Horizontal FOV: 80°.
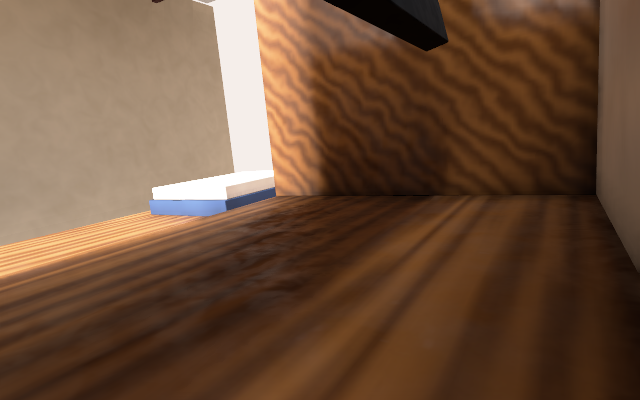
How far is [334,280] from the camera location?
0.911 feet

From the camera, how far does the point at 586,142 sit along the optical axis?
1.546 ft

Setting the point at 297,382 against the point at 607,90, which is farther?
the point at 607,90

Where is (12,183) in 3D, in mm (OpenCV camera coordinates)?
(-4074, -219, 5087)

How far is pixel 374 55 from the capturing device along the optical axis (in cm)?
58.7

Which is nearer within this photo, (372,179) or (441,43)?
(441,43)

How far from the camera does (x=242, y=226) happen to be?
0.492 meters

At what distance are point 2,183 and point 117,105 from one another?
2.040 m

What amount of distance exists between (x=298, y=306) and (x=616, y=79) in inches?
12.68

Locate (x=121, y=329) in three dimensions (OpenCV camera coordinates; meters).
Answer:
(-0.120, 0.078, 0.232)

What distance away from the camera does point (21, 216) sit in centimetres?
517.4

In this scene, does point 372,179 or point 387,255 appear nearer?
point 387,255

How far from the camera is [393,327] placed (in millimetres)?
203

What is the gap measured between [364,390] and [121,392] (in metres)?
0.107

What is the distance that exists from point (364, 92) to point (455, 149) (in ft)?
0.547

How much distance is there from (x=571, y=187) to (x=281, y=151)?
0.455 meters

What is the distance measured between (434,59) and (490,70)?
77 millimetres

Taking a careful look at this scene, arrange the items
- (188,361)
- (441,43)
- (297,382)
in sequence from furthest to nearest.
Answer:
1. (441,43)
2. (188,361)
3. (297,382)

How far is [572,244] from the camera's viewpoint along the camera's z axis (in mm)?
305

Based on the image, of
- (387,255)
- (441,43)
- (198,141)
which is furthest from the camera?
(198,141)

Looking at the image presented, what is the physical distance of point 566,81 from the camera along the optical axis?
0.470m

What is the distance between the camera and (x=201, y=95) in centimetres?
781.2

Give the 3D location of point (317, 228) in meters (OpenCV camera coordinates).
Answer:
(-0.003, 0.033, 0.442)
